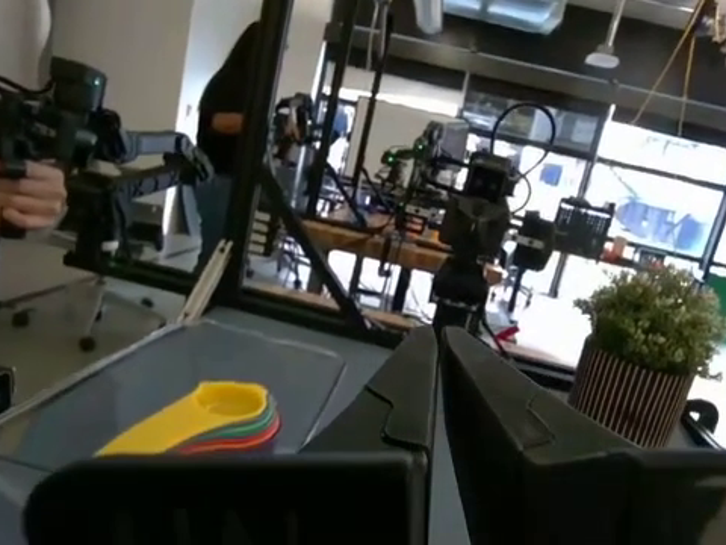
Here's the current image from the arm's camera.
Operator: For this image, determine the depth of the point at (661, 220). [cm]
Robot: 395.3 centimetres
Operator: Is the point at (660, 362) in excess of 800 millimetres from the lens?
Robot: no
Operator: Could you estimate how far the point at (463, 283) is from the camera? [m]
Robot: 0.726 metres
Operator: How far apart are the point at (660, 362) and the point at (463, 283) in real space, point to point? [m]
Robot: 0.278 metres
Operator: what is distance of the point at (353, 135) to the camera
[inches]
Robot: 132.9 inches
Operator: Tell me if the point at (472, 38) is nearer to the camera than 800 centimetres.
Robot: yes
